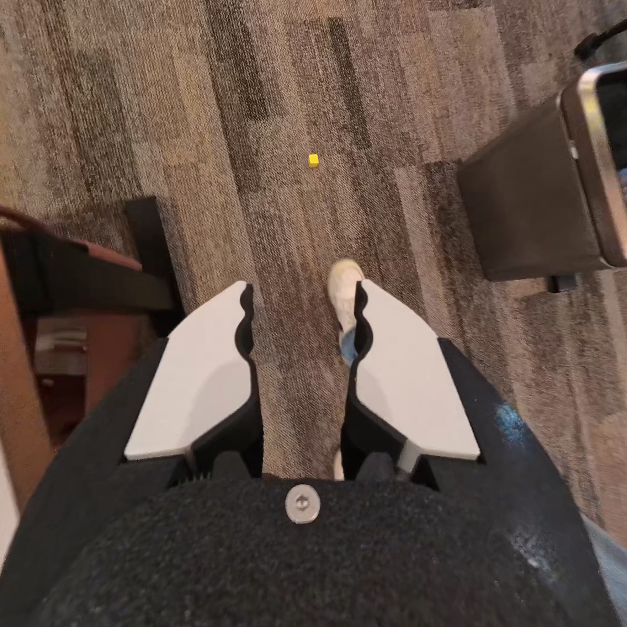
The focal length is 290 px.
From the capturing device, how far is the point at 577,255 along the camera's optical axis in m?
0.69

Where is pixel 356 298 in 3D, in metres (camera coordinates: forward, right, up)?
(0.118, 0.017, 0.006)

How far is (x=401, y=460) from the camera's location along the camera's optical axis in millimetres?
66

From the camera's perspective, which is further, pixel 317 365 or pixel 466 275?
pixel 466 275

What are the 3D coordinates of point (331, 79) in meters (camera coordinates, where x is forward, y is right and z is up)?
(0.876, 0.055, 0.732)

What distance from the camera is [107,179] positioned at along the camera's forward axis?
76.3 centimetres

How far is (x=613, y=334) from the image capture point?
1.07m

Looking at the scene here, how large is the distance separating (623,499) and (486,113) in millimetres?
1462

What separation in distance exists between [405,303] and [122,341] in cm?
79.3

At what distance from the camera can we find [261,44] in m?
0.83

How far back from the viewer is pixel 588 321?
105.4 centimetres

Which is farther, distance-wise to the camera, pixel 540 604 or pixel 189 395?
pixel 189 395

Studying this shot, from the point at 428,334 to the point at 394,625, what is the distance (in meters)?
0.07

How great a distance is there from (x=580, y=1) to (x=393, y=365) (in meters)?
1.79

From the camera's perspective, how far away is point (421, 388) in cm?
7.6

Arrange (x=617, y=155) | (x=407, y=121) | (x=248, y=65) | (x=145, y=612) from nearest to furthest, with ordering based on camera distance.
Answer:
1. (x=145, y=612)
2. (x=617, y=155)
3. (x=248, y=65)
4. (x=407, y=121)

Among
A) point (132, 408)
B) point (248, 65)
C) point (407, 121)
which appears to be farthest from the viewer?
point (407, 121)

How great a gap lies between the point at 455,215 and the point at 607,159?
388 millimetres

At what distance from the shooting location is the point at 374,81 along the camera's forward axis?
90.3cm

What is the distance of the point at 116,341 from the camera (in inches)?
24.70

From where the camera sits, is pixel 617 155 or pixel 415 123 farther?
pixel 415 123

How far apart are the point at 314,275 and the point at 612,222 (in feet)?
2.23

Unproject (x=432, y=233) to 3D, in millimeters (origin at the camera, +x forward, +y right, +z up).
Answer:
(943, 392, 264)
